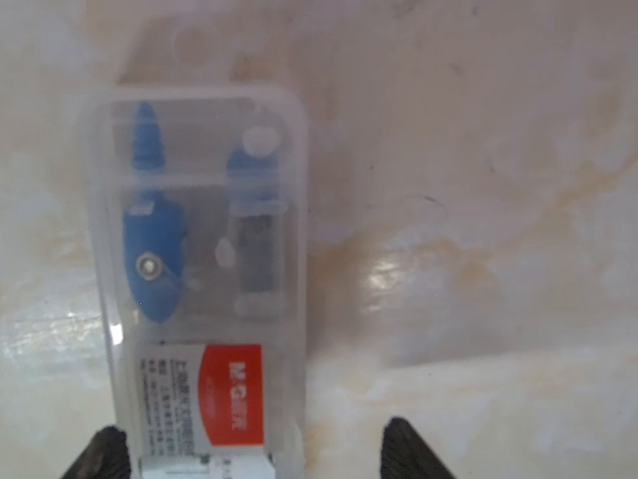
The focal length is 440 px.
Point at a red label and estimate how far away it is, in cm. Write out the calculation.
Location: (229, 392)
Opposite edges: (229, 345), (232, 446)
Apparent size = √((232 - 229)² + (446 - 345)²) = 101 px
True size ≈ 2.1 cm
Distance from the camera = focal length × true size / apparent size = 440 × 2.1 / 101 = 9.1 cm
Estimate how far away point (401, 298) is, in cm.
10.4
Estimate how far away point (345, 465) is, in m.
0.119
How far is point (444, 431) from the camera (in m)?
0.115
